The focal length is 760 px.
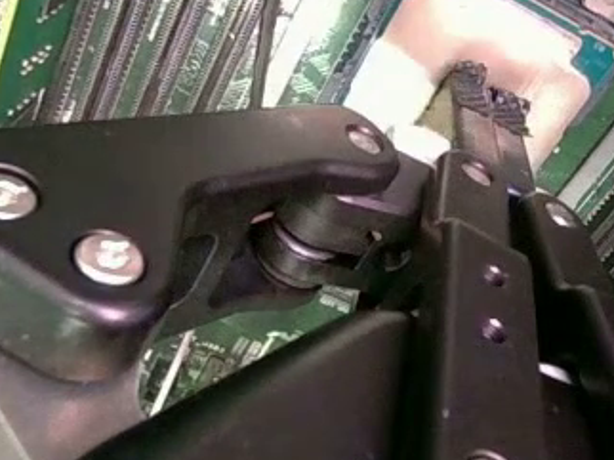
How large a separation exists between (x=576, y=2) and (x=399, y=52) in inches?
1.43

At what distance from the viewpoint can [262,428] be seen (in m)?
0.067

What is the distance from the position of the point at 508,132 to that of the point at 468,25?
2.2 centimetres

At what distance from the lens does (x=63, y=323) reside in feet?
0.225

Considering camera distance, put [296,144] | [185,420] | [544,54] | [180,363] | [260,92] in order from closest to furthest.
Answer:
[185,420] → [296,144] → [544,54] → [260,92] → [180,363]

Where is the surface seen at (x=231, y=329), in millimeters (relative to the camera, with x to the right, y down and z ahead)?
(-19, 26, 208)

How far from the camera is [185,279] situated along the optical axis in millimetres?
100

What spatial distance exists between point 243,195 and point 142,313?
0.028 meters

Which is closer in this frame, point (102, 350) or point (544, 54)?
point (102, 350)

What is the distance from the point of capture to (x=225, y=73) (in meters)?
0.160

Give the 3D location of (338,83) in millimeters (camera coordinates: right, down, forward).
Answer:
(7, -30, 156)

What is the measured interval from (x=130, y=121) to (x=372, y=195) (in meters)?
0.038

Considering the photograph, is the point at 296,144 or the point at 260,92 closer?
the point at 296,144

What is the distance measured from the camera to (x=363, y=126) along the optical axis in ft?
0.371

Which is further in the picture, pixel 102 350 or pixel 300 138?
pixel 300 138

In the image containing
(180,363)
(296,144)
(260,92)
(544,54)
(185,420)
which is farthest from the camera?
(180,363)

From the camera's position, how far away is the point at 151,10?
0.503 ft

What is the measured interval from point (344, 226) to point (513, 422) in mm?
45

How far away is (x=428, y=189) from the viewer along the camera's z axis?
11.6 cm

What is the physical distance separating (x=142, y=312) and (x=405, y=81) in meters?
0.093

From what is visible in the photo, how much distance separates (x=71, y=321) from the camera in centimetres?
6.8

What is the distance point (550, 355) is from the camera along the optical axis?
10.0cm

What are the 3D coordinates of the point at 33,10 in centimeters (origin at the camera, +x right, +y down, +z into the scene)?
(-4.6, -3.7, 13.2)
